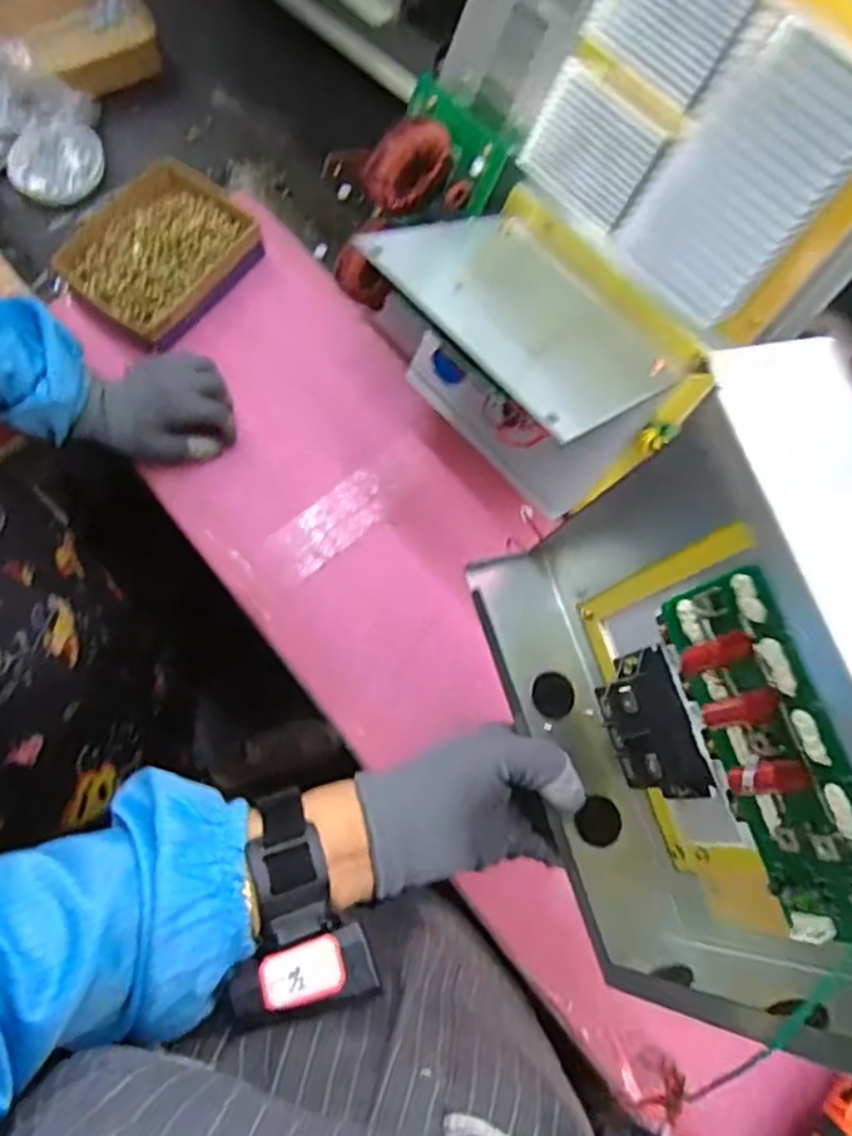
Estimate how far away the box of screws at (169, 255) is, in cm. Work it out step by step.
Edge pixels: (220, 187), (95, 314)
True span: about 18.3 cm
Apparent span = sqrt((220 - 95)^2 + (314 - 187)^2) = 178 px
Focal length: about 730 px
Depth = focal length * true span / apparent span = 730 * 18.3 / 178 = 75.1 cm
